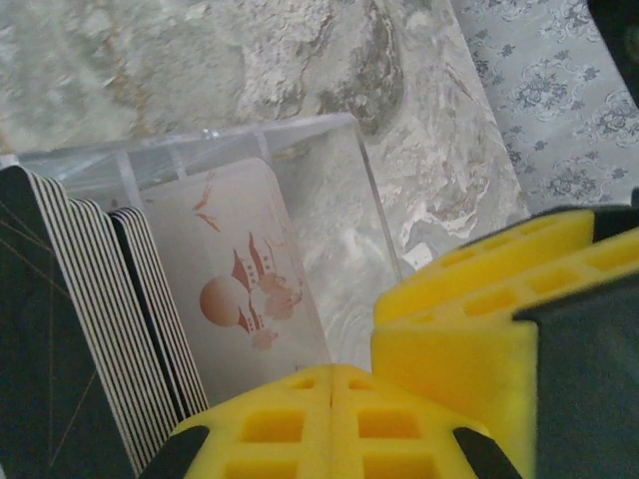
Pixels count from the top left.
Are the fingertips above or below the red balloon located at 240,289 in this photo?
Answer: below
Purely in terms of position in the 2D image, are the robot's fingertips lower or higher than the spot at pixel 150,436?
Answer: higher
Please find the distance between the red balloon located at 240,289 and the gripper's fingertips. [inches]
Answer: 2.8 inches
